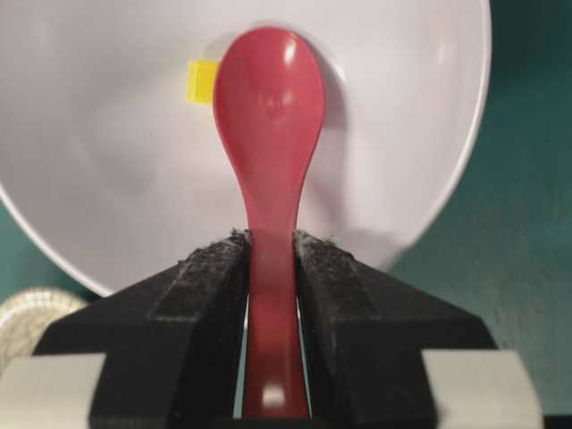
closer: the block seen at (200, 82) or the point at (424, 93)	The point at (424, 93)
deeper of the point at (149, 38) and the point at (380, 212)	The point at (149, 38)
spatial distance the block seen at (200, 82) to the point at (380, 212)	3.3 inches
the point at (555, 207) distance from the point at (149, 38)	6.9 inches
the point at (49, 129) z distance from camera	8.1 inches
